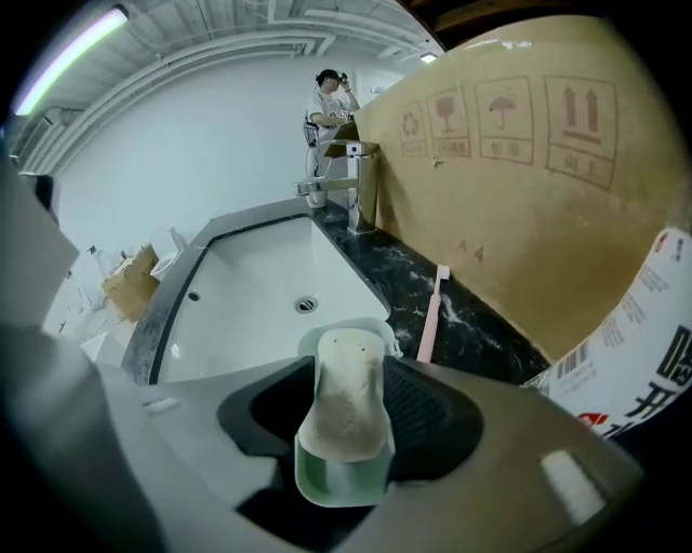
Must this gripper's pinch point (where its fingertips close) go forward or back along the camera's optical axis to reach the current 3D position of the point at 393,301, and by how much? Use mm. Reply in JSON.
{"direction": "forward", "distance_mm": 80}

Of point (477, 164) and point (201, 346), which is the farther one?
point (201, 346)

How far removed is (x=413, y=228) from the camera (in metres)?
0.255

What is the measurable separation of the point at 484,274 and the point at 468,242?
43 mm

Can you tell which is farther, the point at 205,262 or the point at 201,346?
the point at 205,262

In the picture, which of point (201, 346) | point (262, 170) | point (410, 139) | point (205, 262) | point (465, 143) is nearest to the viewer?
point (465, 143)

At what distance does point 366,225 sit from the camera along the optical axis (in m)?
0.326

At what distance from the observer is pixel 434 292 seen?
193 millimetres

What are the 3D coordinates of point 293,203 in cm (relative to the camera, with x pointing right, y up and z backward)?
(-21.4, 29.0, -61.2)

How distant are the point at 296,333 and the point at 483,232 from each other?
1.171ft

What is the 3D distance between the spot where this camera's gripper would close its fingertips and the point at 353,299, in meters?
0.174

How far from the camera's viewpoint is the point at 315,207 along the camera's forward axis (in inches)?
20.54

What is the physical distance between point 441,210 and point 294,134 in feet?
6.157

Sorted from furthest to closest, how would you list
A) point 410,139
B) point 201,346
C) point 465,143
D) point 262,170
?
point 262,170 > point 201,346 > point 410,139 > point 465,143

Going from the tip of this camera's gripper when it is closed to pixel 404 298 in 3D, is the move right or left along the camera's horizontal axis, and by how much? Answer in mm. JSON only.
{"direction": "right", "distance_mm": 78}

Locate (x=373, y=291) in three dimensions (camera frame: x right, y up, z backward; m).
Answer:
(0.036, -0.021, -0.213)

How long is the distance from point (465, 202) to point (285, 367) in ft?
0.714

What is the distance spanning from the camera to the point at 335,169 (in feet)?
1.720

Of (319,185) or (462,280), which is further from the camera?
(319,185)

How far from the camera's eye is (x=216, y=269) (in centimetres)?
36.7

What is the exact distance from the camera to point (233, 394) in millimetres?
48

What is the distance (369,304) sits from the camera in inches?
8.96

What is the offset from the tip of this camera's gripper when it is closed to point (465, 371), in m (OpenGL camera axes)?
(0.113, -0.032, -0.007)

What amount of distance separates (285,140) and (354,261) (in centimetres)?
182.0

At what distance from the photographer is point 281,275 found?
1.477 ft

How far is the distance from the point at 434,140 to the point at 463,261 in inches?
5.94

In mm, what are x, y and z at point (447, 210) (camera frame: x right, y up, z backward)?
(124, 80, -175)
